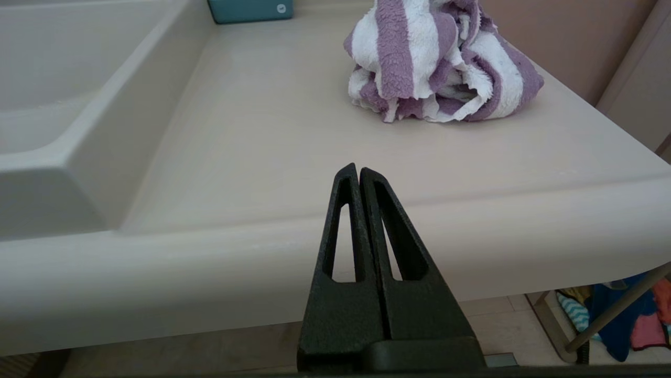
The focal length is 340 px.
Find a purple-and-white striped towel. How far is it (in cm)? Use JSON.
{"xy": [441, 72], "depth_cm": 24.3}
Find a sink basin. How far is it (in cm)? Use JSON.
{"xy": [96, 74], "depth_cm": 41.4}
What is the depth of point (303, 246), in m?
0.188
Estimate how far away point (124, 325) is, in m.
0.198
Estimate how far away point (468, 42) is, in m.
0.256
